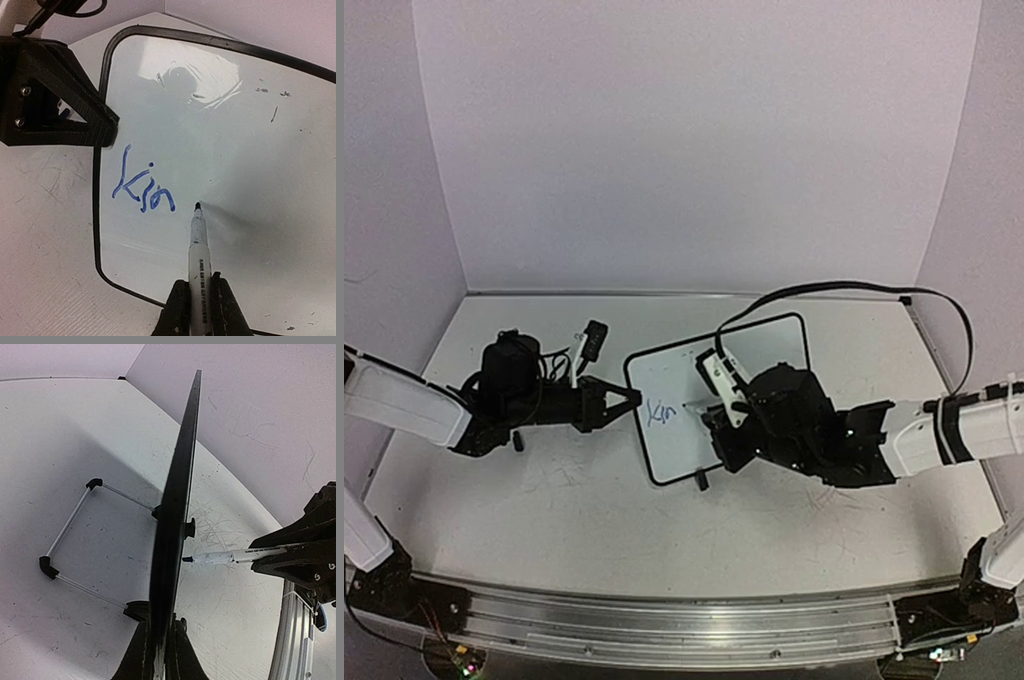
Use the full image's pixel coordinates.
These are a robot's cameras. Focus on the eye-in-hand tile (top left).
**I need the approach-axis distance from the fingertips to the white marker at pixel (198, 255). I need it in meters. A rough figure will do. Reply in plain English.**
Depth-wise, along the approach, the white marker at pixel (198, 255) lies in front of the fingers by 0.01 m.

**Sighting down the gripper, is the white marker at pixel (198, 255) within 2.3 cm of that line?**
Yes

